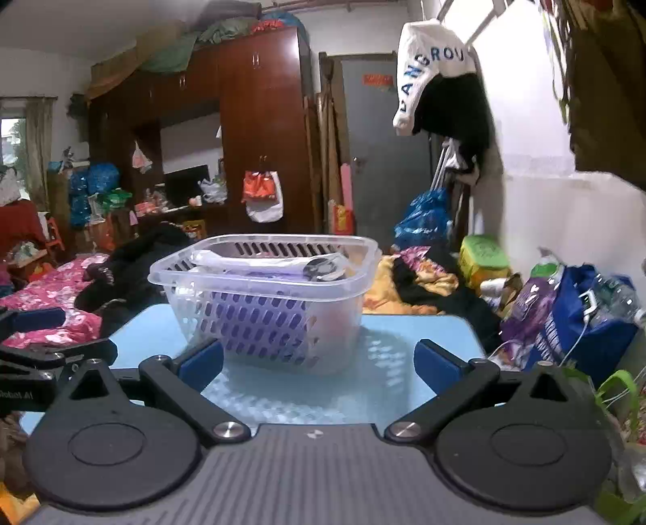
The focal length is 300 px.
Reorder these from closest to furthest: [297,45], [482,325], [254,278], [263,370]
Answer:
[254,278] < [263,370] < [482,325] < [297,45]

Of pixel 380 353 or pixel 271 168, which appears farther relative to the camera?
pixel 271 168

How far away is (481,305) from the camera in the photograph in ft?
3.044

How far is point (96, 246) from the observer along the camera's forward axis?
7.967ft

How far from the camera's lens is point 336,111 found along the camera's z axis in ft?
8.264

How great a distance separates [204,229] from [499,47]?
2641 mm

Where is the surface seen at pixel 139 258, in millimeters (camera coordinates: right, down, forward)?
(-942, -65, 1371)

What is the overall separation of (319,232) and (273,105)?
3.839 feet

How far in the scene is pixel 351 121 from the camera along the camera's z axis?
240.8cm

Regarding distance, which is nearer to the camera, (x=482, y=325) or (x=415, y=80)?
(x=482, y=325)

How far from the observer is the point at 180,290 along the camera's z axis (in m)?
0.347

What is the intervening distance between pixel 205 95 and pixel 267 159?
88.9 centimetres

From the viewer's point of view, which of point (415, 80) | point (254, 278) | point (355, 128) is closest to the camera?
point (254, 278)

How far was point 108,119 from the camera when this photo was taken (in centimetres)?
242.8

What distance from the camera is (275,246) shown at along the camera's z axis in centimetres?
47.3

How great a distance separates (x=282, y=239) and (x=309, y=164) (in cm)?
203.5

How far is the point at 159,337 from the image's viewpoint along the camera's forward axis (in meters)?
0.427

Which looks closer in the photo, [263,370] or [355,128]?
[263,370]

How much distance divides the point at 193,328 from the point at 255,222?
2.265m

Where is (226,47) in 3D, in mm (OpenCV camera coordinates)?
(-830, -1986, 2044)

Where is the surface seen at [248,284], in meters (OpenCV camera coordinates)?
(-0.071, 0.014, 0.295)

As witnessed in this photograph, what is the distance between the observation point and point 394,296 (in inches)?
42.60

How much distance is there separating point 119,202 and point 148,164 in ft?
1.749
